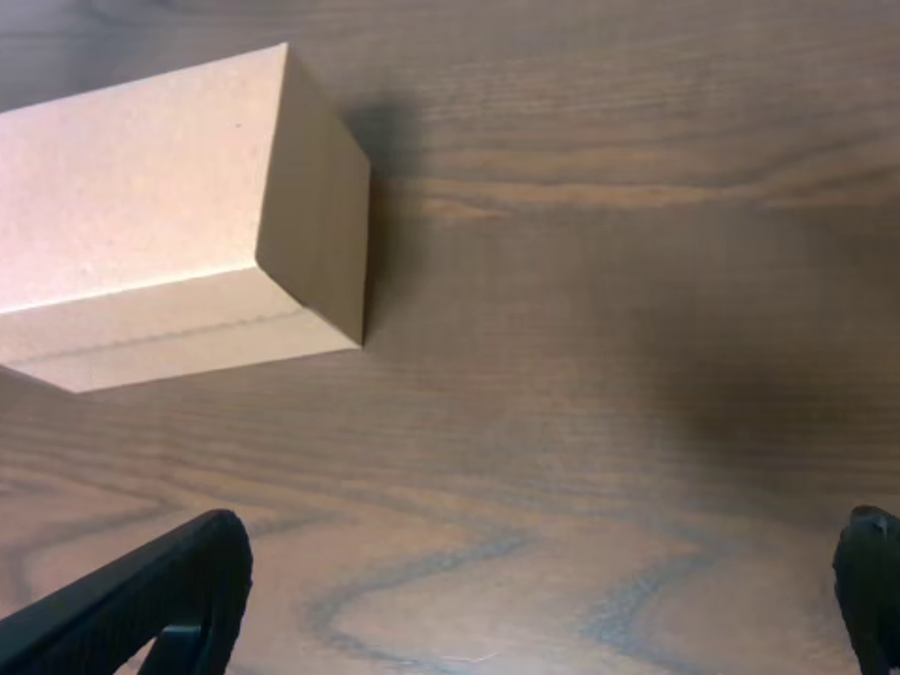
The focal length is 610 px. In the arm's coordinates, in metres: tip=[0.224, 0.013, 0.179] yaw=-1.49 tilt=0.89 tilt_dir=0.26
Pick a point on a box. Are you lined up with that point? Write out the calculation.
Box: at (156, 197)
Where the gripper would land if it went straight down: (629, 598)
Gap right in the image ≈ -0.199 m
Gap up in the image ≈ 0.167 m
Image right, in the arm's axes = (cos(yaw), sin(yaw)) = (cos(-1.49), sin(-1.49)) = (0.081, -0.997)
Image up, in the arm's axes = (-sin(yaw), cos(yaw)) = (0.997, 0.081)
Move = gap right × image right + gap up × image up = -0.199 × (0.081, -0.997) + 0.167 × (0.997, 0.081) = (0.150, 0.212) m
New position = tip + move = (0.224, 0.013) + (0.150, 0.212) = (0.374, 0.225) m
Length of the move = √(0.150² + 0.212²) = 0.260 m
Lined up (within 0.02 m)? 0.260 ≥ 0.02, so no
